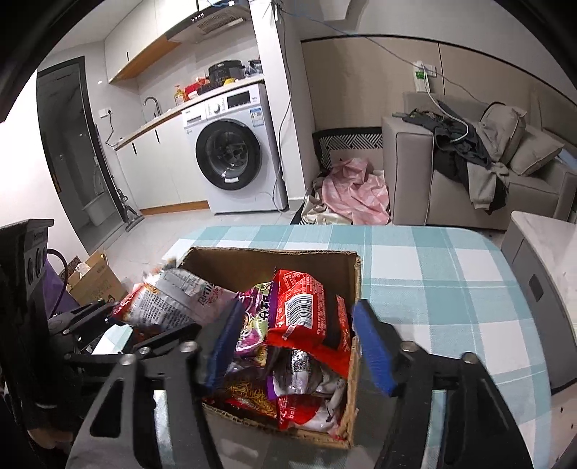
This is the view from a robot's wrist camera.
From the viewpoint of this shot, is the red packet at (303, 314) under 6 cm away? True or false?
false
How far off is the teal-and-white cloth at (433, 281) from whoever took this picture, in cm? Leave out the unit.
27.1
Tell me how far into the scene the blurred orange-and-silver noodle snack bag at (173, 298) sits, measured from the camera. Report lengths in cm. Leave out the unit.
15.6
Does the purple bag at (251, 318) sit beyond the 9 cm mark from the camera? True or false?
true
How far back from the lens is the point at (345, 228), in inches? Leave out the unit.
16.0
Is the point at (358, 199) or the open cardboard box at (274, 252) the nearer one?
open cardboard box at (274, 252)
